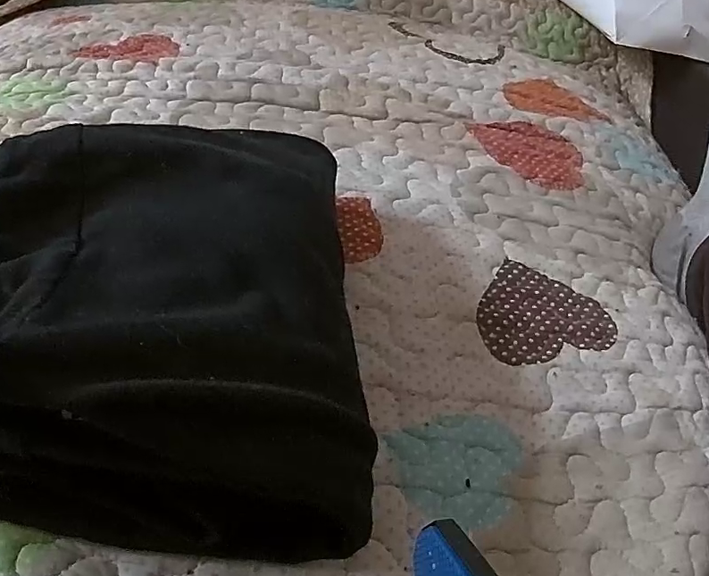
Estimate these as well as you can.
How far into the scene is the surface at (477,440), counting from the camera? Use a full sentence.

The z-distance from the camera to the surface at (477,440) is 210 mm.

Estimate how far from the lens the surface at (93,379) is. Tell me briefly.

The depth of the surface at (93,379) is 112 mm.

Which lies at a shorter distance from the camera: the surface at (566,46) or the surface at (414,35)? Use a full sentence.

From the camera's viewpoint, the closer of the surface at (566,46) and the surface at (414,35) is the surface at (414,35).

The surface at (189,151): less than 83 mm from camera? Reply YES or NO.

NO

